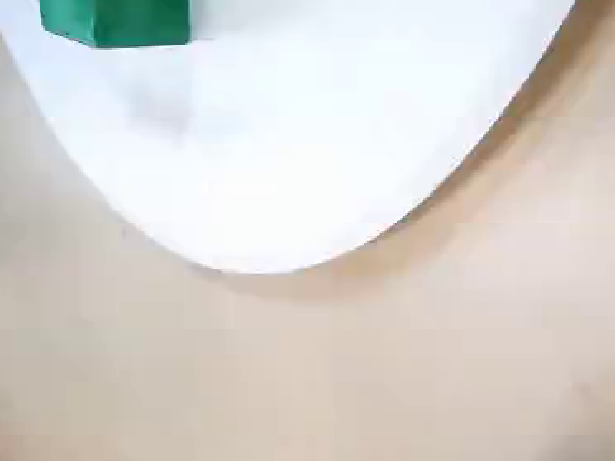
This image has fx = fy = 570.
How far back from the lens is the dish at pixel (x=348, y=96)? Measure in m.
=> It's about 0.115 m away.
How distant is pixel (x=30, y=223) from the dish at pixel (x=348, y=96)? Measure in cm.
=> About 15.5 cm apart.
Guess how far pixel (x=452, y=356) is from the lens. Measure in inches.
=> Pixel (x=452, y=356) sits about 4.6 in away.
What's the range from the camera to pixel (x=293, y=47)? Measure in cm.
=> It's 12.4 cm away.
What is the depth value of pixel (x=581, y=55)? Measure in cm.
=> Depth: 9.0 cm.
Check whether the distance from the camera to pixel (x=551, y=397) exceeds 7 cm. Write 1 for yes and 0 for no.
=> 1
